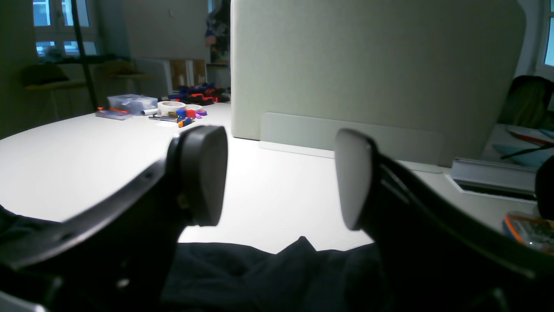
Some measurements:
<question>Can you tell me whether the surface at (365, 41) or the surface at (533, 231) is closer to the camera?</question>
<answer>The nearer to the camera, of the surface at (365, 41) and the surface at (533, 231), is the surface at (533, 231).</answer>
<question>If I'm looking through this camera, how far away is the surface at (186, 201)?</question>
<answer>Relative to the camera, the surface at (186, 201) sits at a depth of 0.083m.</answer>
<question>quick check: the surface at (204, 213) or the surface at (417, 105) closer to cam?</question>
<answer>The nearer to the camera, of the surface at (204, 213) and the surface at (417, 105), is the surface at (204, 213).</answer>
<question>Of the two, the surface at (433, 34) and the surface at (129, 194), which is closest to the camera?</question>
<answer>Of the surface at (129, 194) and the surface at (433, 34), the one nearer the lens is the surface at (129, 194).</answer>
